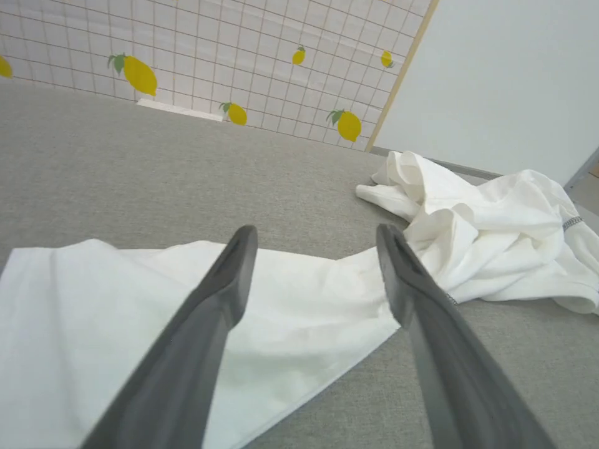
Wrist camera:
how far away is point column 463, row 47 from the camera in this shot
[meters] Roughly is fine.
0.96 meters, roughly.

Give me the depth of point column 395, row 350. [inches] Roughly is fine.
I'd say 8 inches.

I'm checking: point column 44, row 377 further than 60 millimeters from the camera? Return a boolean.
True

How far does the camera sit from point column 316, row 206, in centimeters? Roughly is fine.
Maybe 28 centimeters.

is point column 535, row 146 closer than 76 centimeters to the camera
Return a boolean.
False

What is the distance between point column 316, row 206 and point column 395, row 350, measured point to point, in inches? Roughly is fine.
Somewhere around 5 inches.

